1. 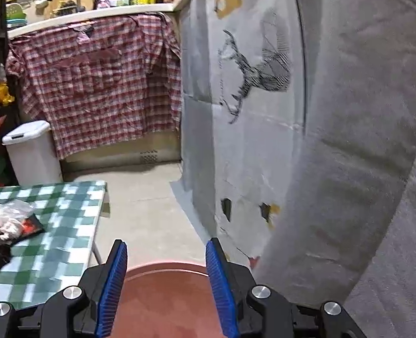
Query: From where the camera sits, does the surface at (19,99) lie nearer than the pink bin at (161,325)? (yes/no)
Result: no
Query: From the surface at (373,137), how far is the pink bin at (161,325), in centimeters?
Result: around 44.0 cm
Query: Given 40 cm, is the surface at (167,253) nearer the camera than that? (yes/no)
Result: no
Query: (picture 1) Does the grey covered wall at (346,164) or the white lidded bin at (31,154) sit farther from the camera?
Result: the white lidded bin
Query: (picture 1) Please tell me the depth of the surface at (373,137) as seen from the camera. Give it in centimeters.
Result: around 17.8 cm
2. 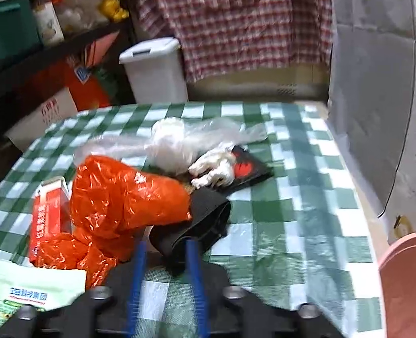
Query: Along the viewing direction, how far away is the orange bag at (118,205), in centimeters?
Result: around 15.1 cm
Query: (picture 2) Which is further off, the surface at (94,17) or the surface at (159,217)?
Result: the surface at (94,17)
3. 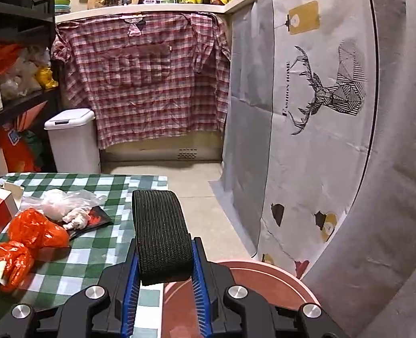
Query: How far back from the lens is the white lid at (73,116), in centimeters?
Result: around 90.7 cm
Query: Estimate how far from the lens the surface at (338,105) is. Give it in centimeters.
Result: around 36.6 cm
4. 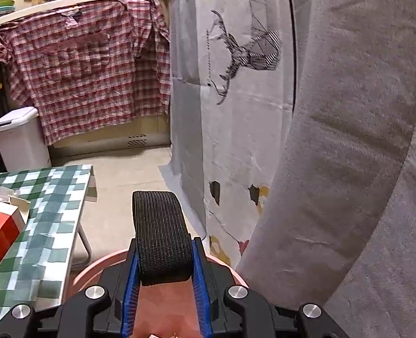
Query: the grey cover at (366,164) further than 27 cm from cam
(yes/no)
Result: no
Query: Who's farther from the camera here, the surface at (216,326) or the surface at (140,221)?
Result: the surface at (140,221)
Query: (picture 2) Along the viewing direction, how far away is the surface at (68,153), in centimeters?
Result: around 33.0 cm
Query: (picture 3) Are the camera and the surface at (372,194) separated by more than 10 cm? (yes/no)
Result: yes
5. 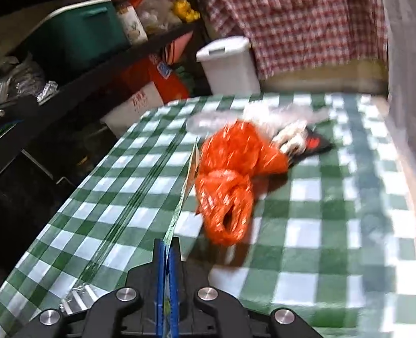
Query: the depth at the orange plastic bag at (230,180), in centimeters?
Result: around 23.0 cm
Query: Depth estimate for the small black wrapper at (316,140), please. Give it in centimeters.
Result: around 30.7 cm
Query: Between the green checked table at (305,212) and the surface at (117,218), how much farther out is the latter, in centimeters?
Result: around 6.4 cm
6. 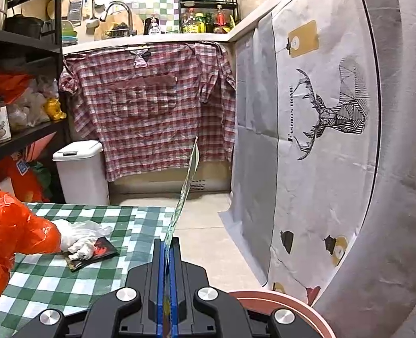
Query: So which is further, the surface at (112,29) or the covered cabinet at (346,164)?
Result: the surface at (112,29)
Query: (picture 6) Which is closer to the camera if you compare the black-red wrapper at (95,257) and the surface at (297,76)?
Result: the black-red wrapper at (95,257)
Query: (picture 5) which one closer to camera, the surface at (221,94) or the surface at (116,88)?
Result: the surface at (116,88)
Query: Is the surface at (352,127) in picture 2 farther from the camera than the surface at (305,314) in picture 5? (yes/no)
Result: yes
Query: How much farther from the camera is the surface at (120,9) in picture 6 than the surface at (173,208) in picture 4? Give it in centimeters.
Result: 117.1 cm
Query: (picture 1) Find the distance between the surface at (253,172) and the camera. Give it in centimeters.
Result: around 44.5 cm
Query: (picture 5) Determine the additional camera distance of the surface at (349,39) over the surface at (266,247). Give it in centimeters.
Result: around 59.4 cm
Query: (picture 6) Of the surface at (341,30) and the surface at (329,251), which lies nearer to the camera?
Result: the surface at (341,30)
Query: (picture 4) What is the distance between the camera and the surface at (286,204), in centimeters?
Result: around 24.3 cm
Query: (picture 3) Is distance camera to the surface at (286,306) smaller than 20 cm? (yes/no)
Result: no
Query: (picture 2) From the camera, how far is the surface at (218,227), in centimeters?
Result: around 19.9 cm
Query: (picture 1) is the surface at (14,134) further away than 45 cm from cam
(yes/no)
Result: yes
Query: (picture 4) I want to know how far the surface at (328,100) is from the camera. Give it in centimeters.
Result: around 18.8 cm
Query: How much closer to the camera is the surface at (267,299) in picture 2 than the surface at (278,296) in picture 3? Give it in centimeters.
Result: 21.2 cm
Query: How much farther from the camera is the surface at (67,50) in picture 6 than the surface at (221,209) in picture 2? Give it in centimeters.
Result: 77.6 cm
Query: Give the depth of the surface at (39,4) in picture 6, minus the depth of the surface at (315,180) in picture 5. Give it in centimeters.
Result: 90.8 cm
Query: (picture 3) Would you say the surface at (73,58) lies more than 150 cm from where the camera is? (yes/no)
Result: no
